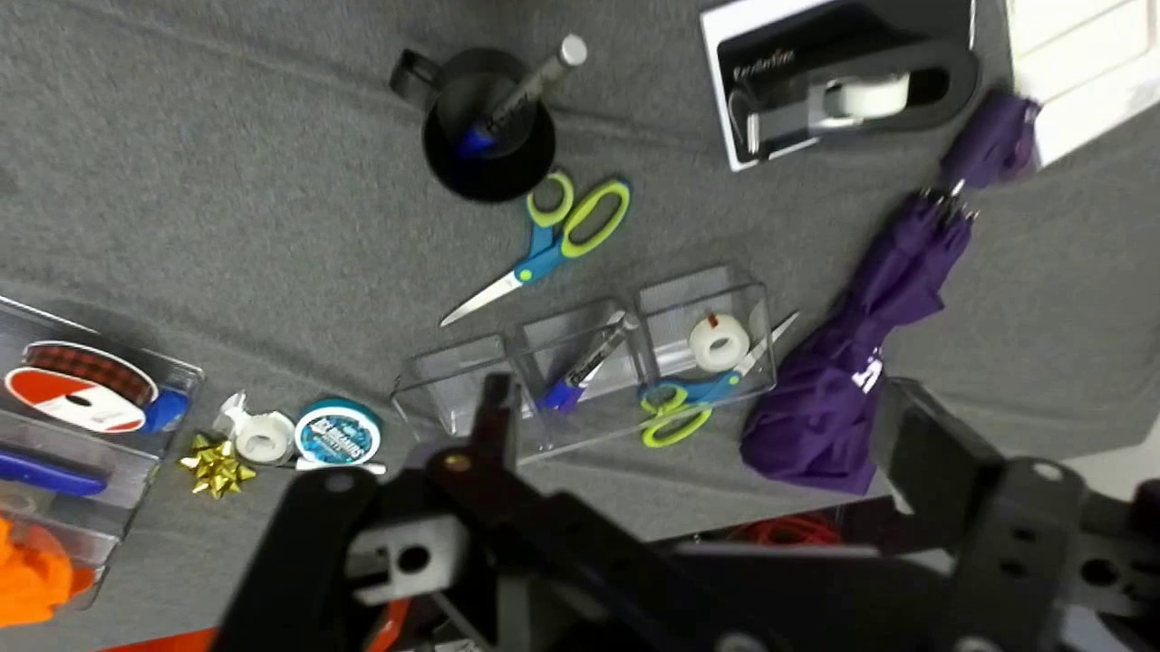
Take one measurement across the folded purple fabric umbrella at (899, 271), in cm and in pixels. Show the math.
Real size ≈ 41.1 cm
Opposite edges: (792, 484), (989, 94)
Size in the image = sqrt((989 - 792)^2 + (484 - 94)^2) = 437 px
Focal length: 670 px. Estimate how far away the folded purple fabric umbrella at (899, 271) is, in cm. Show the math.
Distance = focal length * real size / size in the image = 670 * 41.1 / 437 = 63.0 cm
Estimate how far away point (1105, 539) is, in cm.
11.1
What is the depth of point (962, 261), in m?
0.656
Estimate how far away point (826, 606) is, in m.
0.086
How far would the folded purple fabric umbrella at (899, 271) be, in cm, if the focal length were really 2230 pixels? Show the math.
Distance = focal length * real size / size in the image = 2230 * 41.1 / 437 = 209.7 cm
